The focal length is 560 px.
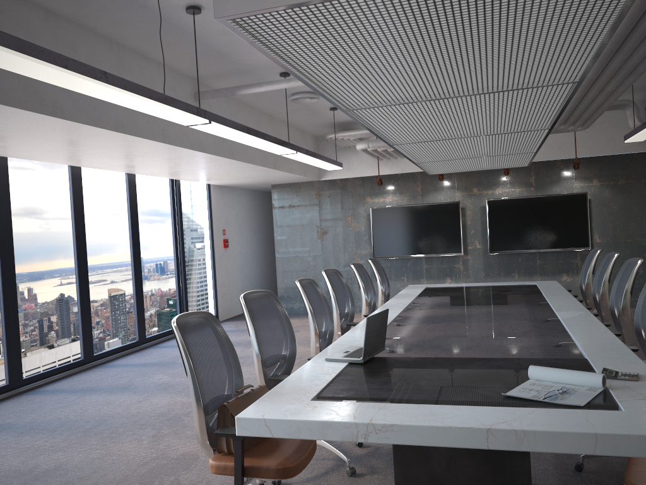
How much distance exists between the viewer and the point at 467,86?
3.09 metres

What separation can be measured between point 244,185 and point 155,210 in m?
2.32

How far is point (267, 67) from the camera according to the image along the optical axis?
599cm

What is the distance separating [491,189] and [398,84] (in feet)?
23.8

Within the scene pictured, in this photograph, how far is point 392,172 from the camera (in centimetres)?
1026

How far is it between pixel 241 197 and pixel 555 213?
19.9ft

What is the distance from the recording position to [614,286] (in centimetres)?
513

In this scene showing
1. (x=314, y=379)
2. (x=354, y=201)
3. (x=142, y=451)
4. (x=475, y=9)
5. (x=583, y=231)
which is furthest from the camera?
(x=354, y=201)

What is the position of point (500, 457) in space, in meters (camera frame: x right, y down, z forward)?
(0.81, 0.98, 2.55)

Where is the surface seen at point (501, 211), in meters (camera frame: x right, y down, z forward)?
(3.06, -0.53, 9.61)

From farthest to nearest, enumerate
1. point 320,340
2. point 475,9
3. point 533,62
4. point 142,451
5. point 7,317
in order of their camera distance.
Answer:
point 7,317
point 320,340
point 142,451
point 533,62
point 475,9

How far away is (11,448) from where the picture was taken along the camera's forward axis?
4.43m

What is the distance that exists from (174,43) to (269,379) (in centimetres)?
324

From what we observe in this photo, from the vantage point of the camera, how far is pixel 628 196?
30.0ft

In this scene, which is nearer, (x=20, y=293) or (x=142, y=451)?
(x=142, y=451)

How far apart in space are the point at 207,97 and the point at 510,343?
423cm

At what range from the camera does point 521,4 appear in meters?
1.97

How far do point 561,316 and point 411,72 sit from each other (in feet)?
9.11

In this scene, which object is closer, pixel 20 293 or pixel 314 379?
pixel 314 379

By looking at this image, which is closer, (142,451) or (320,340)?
(142,451)

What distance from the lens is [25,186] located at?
6.38m

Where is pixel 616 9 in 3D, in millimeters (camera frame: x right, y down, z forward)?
(1088, -861, 2072)

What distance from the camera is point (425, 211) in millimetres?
9990
